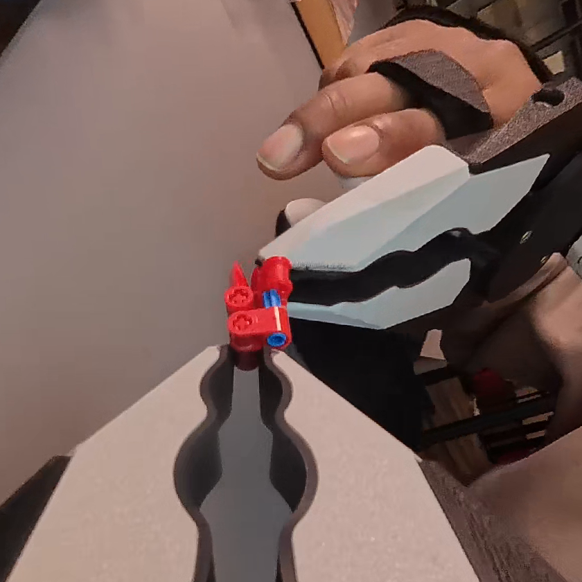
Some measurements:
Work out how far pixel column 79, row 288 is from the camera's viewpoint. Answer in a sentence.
Measured from the camera, pixel column 79, row 288 is 17.3 cm away.
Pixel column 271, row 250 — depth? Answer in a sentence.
The z-distance from the camera to pixel column 271, row 250 is 15.5 cm.
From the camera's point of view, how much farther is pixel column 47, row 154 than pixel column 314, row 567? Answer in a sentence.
From the camera, pixel column 47, row 154 is more distant than pixel column 314, row 567 by 11.7 cm.
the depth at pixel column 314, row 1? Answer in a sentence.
From the viewpoint of this photo, pixel column 314, row 1 is 61.6 cm away.
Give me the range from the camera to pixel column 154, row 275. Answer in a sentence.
The distance from the camera to pixel column 154, row 275 is 21.4 cm.
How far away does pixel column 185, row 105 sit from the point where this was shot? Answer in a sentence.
The photo places pixel column 185, row 105 at a depth of 30.1 cm.
